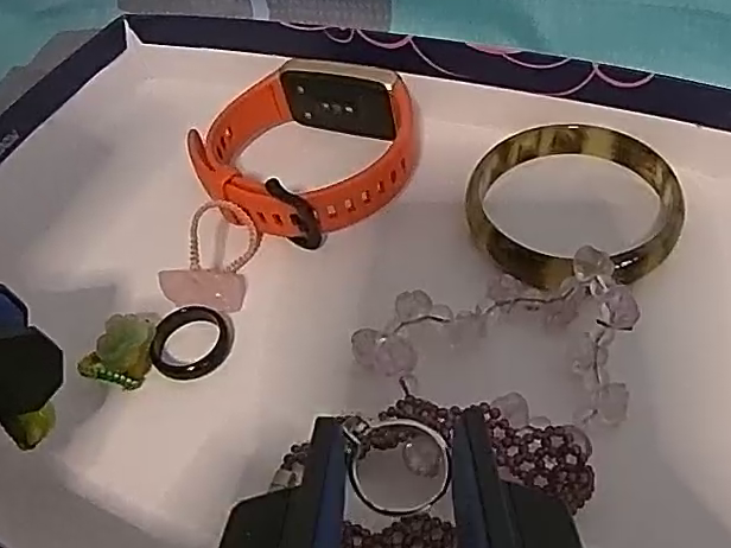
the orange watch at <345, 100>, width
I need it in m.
I'd estimate 0.063 m.

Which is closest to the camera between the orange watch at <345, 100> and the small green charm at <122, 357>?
It looks like the small green charm is nearer.

